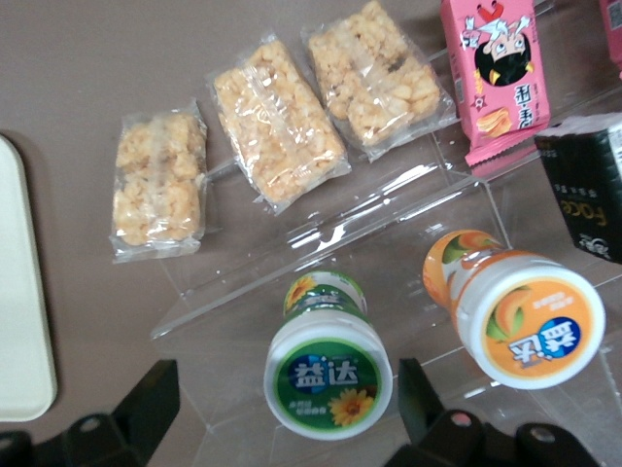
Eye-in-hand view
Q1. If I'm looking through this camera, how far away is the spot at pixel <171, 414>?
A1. The spot at pixel <171, 414> is at a depth of 13.4 centimeters.

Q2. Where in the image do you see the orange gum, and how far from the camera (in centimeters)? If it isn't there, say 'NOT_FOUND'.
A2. <514, 306>, 14.7 centimeters

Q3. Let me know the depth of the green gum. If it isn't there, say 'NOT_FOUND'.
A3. The distance between the lens and the green gum is 15.4 centimeters.

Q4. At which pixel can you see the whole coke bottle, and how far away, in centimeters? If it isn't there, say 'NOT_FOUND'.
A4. NOT_FOUND

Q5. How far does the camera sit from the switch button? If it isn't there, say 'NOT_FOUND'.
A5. NOT_FOUND

